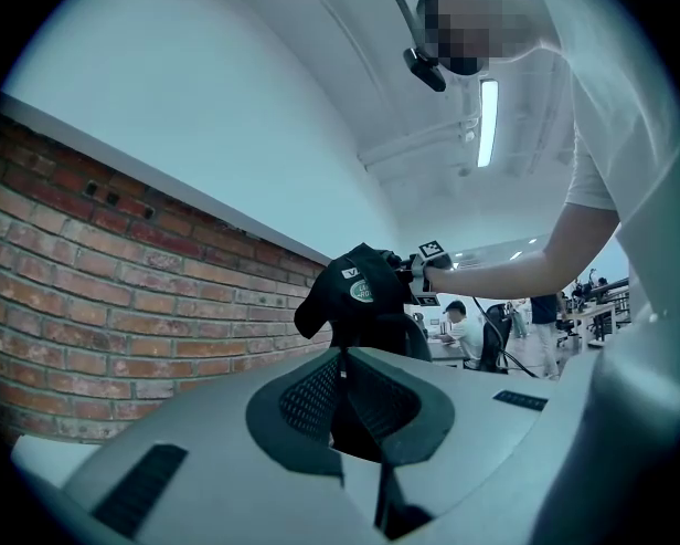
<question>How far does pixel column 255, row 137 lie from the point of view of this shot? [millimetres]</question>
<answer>481 millimetres</answer>
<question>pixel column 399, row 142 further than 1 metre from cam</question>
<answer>yes</answer>
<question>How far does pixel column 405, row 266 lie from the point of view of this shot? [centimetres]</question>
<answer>42.3 centimetres</answer>
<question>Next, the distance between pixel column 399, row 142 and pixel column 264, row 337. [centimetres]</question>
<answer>187.9 centimetres</answer>
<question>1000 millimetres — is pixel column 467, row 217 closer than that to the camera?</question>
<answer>no</answer>
